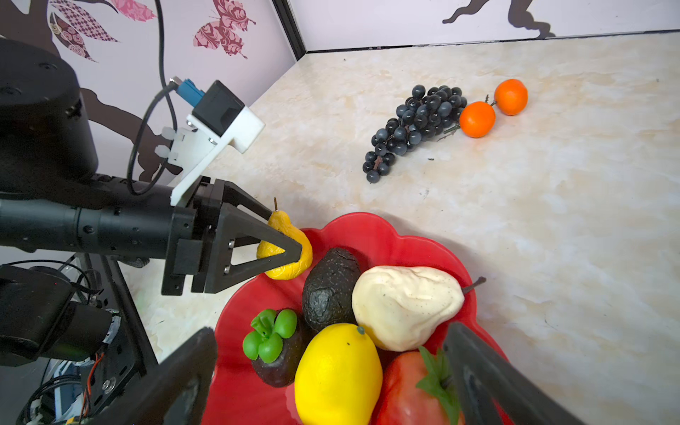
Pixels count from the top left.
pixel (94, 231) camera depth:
7 in
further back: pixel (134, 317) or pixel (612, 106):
pixel (134, 317)
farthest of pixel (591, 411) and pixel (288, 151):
pixel (288, 151)
